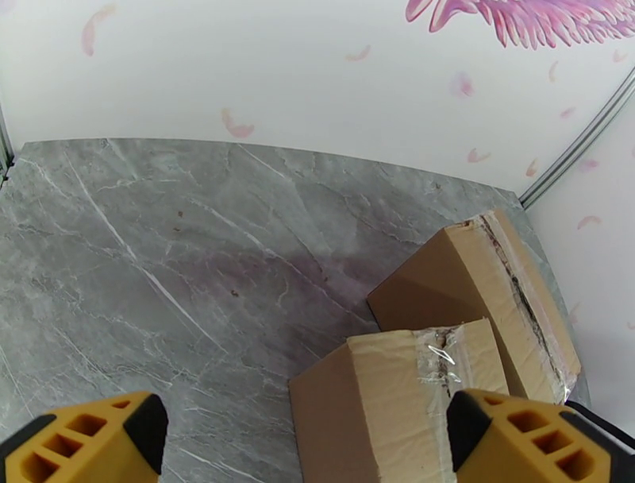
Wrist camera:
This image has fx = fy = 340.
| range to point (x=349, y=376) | 7.7 inches |
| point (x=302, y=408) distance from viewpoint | 11.1 inches |
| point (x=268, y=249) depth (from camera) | 16.0 inches |
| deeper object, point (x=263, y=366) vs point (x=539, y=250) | point (x=539, y=250) |
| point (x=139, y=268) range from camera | 13.1 inches |
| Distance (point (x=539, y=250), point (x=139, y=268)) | 32.7 inches |
